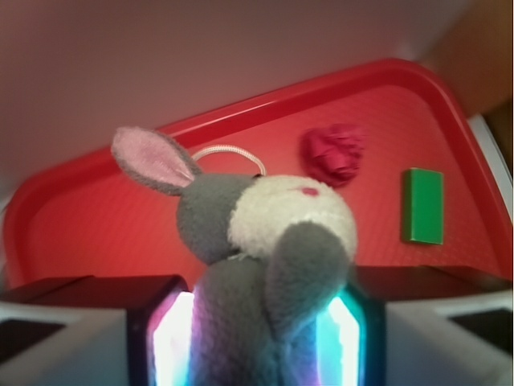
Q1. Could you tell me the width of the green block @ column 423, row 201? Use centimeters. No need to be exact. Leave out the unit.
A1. 3

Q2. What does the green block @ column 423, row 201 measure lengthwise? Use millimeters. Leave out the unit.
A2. 62

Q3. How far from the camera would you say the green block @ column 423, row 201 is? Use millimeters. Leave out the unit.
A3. 216

